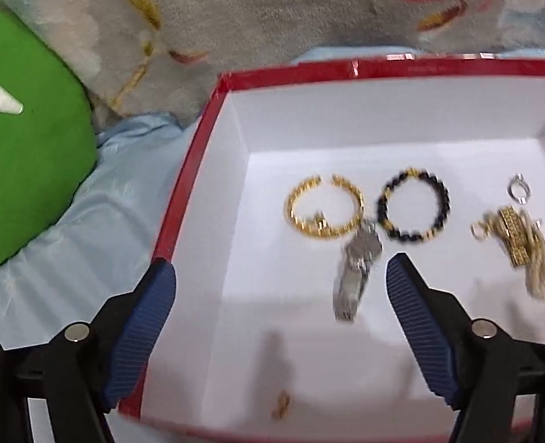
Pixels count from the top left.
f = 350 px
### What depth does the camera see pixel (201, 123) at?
228 mm

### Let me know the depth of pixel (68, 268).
285 mm

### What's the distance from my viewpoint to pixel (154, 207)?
292 mm

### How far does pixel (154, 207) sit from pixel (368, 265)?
180 mm

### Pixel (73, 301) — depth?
264 mm

